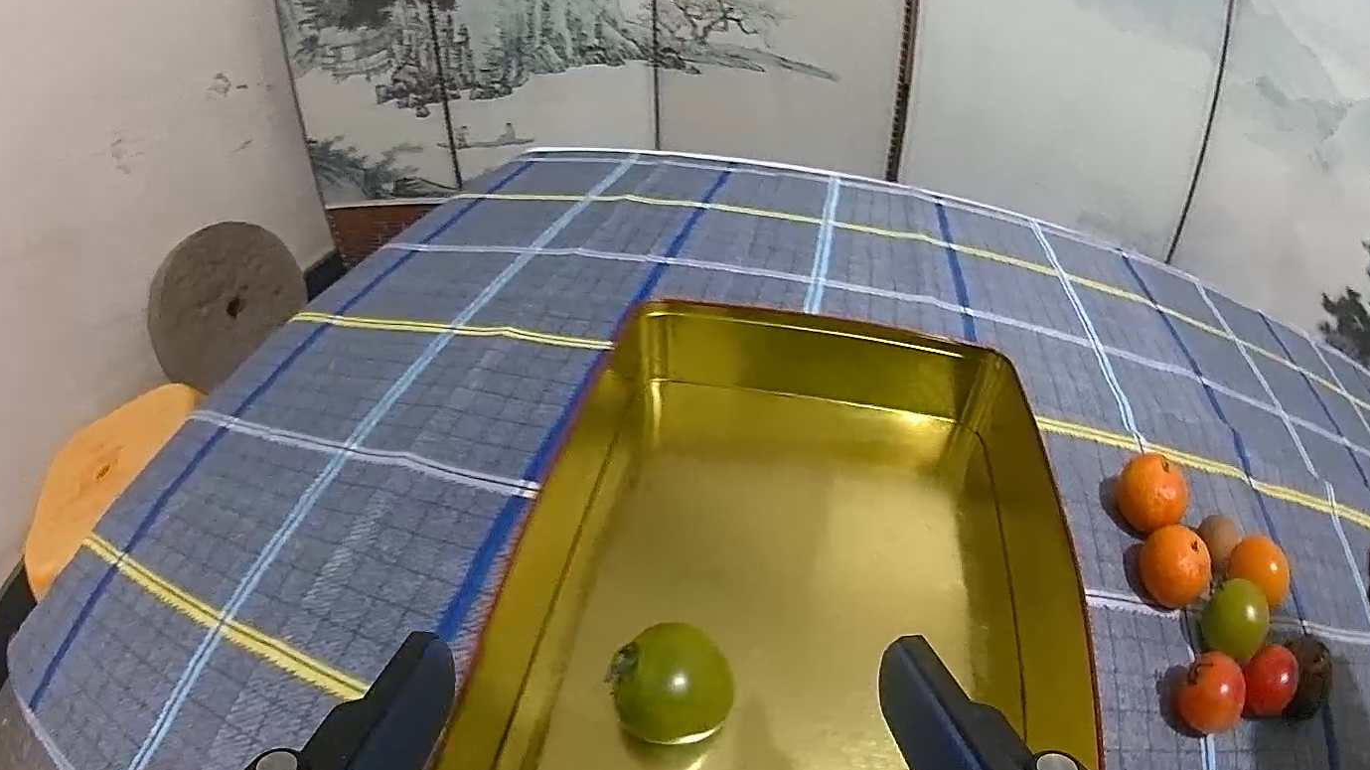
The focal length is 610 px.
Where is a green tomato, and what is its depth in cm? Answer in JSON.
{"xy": [674, 685], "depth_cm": 16.4}
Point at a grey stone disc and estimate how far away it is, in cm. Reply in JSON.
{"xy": [224, 300], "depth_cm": 116.3}
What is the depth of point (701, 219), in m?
0.454
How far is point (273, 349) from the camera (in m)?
0.350
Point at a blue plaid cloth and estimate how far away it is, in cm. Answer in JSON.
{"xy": [383, 435], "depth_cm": 28.7}
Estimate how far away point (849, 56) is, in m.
0.728
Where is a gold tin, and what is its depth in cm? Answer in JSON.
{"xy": [1049, 513], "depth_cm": 19.6}
